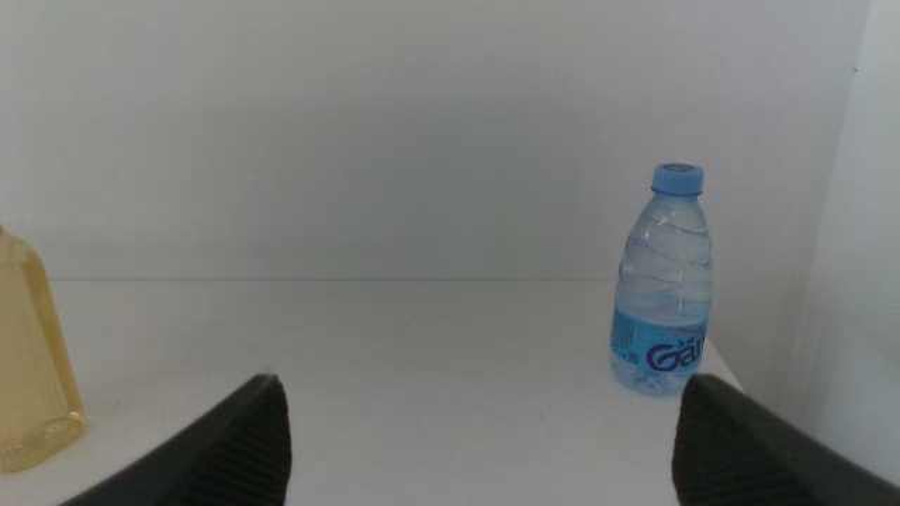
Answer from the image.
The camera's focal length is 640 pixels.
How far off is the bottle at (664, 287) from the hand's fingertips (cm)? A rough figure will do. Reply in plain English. 35cm.
